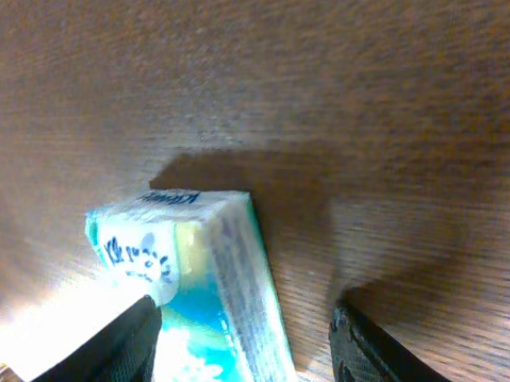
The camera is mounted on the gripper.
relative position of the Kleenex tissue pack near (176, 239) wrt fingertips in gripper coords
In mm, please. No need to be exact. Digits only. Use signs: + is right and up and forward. (-16, +26, -2)
